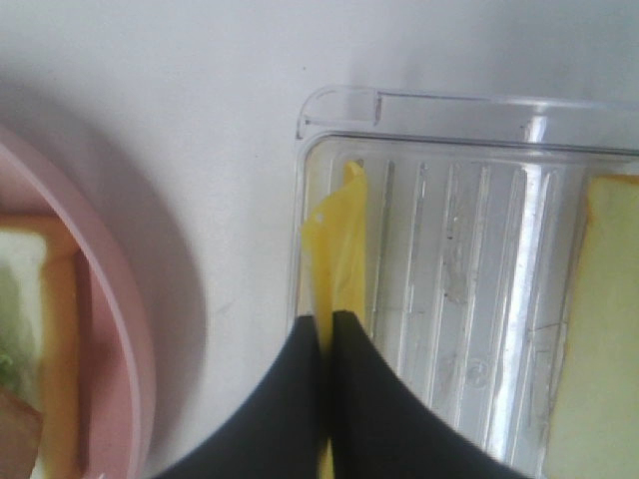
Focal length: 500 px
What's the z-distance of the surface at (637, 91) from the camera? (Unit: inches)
~7 in

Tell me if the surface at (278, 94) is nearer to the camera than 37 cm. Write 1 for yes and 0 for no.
1

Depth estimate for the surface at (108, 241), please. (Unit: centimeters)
~17 cm

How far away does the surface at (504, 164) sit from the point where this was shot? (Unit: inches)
~7 in

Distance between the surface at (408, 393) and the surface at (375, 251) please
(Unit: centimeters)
~10 cm

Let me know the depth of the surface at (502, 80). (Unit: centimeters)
~17 cm

